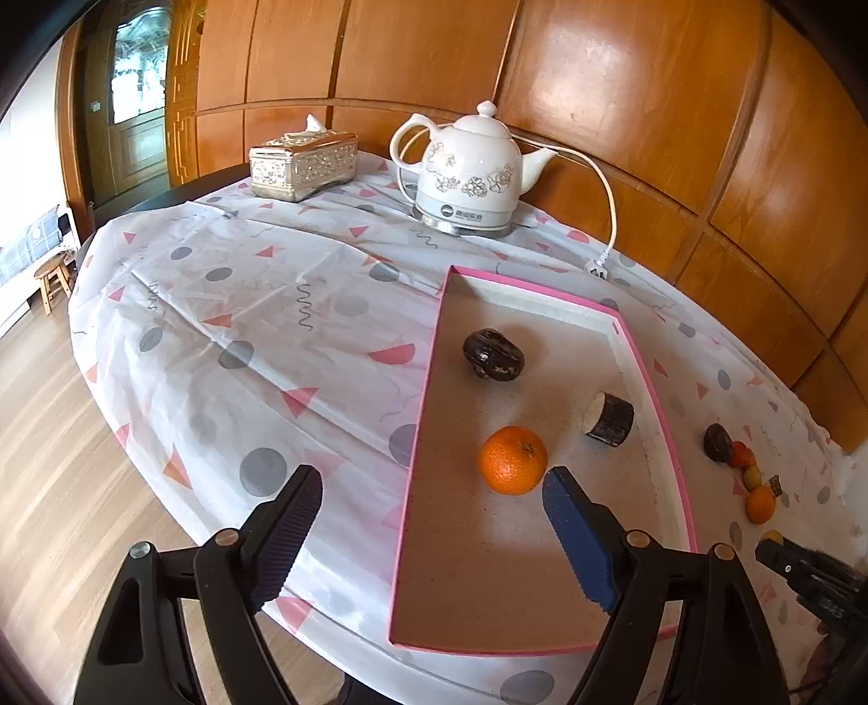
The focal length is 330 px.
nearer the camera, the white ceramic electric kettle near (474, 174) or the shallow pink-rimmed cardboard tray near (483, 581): The shallow pink-rimmed cardboard tray
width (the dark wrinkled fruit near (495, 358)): 4.5 centimetres
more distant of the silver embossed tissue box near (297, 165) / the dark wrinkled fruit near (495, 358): The silver embossed tissue box
